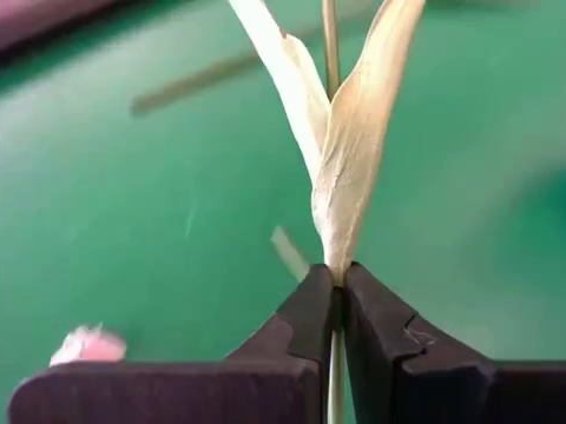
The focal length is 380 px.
1. what depth is the spot at (392, 318) at
A: 0.071 m
B: 0.010 m
C: 0.037 m
D: 0.020 m
A
2. Check whether the distance from the camera to the spot at (493, 278) is below 0.076 m.
A: Yes
B: No
B
3. What depth would a depth sensor at the camera report for the spot at (210, 259)?
A: 0.091 m
B: 0.132 m
C: 0.192 m
C
